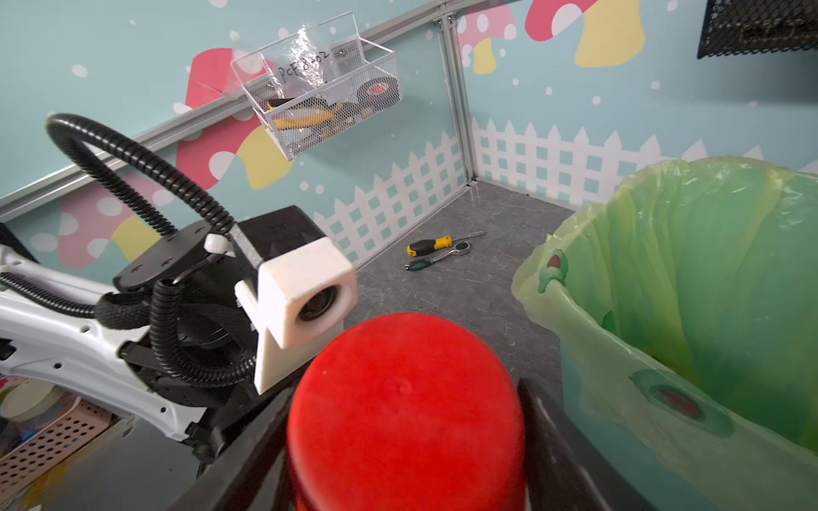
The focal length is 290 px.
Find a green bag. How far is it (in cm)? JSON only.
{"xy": [671, 282], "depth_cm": 29.6}
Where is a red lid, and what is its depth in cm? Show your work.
Pixel: (407, 433)
Edge pixels: (290, 412), (521, 412)
Size in pixels = 521 − 290 = 231 px
Physical size ≈ 6.3 cm
Depth = focal length × physical size ÷ size in pixels = 290 × 6.3 ÷ 231 = 7.9 cm
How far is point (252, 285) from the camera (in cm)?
12.1
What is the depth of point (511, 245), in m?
0.630
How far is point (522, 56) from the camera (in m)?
0.608
